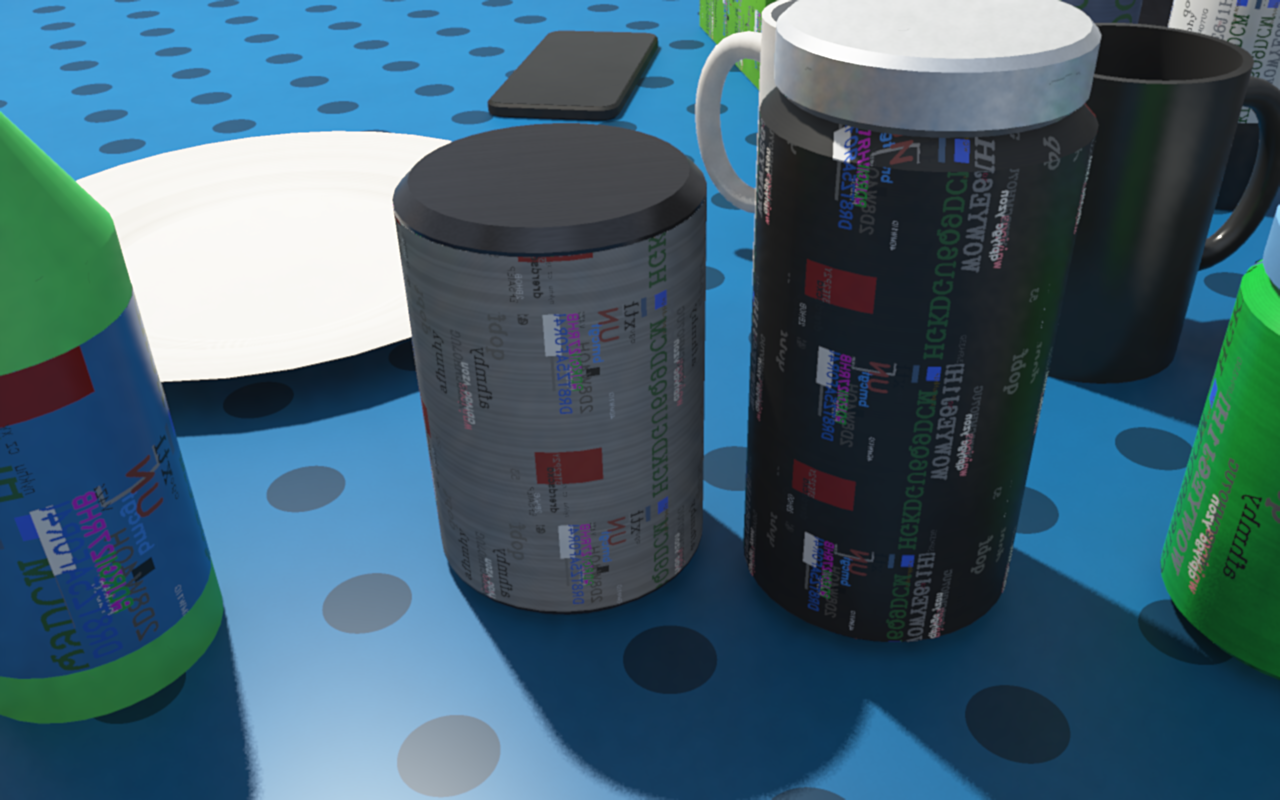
Q: Which is at a greater distance from the camera, the jar at (908, 299) or the mug at (1158, 195)?
A: mug
Q: Estimate the true distance between the spot at pixel (1145, 488) and the jar at (908, 299). [inches] Round it.
A: 6
Q: how about the can at (560, 358), is it farther than 6 inches from the camera
A: yes
